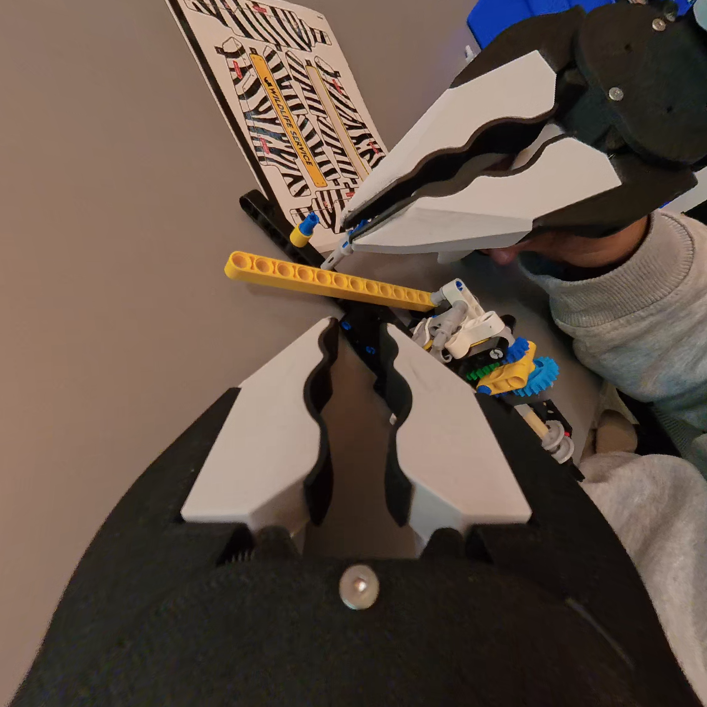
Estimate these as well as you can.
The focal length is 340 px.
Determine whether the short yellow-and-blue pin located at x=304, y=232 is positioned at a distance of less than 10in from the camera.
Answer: Yes.
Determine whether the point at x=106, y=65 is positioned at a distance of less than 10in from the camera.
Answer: Yes.
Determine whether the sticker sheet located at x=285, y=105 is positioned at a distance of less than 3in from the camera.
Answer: No.
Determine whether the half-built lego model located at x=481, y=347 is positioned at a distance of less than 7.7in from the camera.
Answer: Yes.
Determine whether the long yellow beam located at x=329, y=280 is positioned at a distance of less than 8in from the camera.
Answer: Yes.
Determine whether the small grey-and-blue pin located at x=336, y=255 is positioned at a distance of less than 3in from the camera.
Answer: No.
